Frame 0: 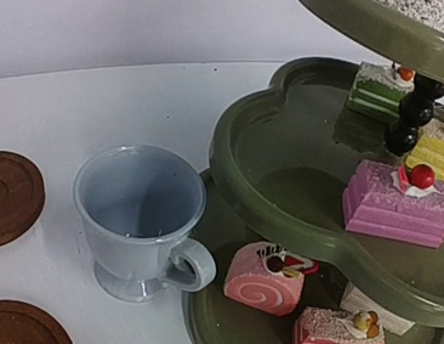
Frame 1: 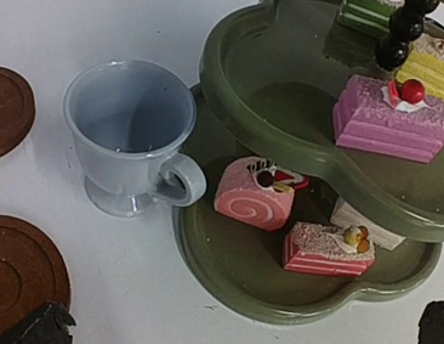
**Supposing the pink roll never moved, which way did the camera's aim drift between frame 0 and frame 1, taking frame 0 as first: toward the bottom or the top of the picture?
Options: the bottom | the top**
the bottom

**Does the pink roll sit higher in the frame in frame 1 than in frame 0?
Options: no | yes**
yes

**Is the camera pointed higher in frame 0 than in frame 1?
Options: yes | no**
yes

